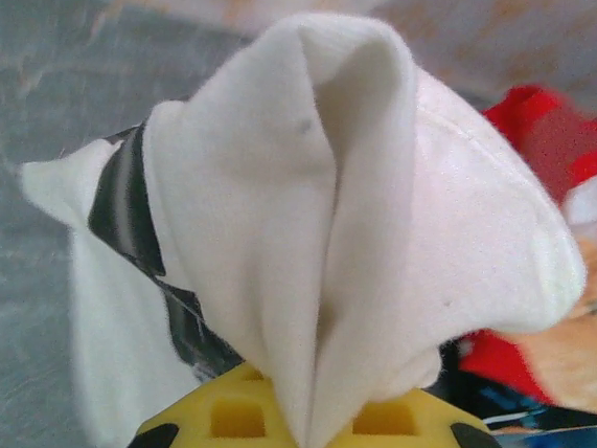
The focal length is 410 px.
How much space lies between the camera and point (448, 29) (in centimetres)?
35.3

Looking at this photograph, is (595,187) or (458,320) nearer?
(458,320)

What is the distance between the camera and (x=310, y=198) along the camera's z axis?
0.210 feet

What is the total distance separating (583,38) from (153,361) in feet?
1.44

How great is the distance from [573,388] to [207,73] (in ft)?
1.08

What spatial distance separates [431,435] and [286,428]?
0.071 ft

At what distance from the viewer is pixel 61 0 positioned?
304mm

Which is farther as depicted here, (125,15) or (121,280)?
(125,15)

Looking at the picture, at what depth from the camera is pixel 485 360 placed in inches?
9.14

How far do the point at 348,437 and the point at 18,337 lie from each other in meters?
0.26

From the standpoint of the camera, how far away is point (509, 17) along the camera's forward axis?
336 mm

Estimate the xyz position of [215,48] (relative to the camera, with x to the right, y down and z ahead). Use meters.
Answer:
(-0.067, -0.143, 0.334)

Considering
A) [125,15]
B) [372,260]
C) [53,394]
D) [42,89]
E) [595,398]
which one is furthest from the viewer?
[125,15]

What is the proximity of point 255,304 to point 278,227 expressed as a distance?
0.046 ft

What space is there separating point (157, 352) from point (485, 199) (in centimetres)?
23.3

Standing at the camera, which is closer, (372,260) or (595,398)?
(372,260)

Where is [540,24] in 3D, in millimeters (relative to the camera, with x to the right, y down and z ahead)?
(208, -172, 342)

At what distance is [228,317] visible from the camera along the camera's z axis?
2.80 inches

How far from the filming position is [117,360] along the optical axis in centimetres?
25.9

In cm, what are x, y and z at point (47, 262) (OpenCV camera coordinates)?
(-16.0, 2.4, 26.4)

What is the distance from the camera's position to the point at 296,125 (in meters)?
0.06

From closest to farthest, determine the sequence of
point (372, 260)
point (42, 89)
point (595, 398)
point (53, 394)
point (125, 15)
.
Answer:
point (372, 260), point (595, 398), point (53, 394), point (42, 89), point (125, 15)

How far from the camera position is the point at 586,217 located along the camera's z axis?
0.806 ft
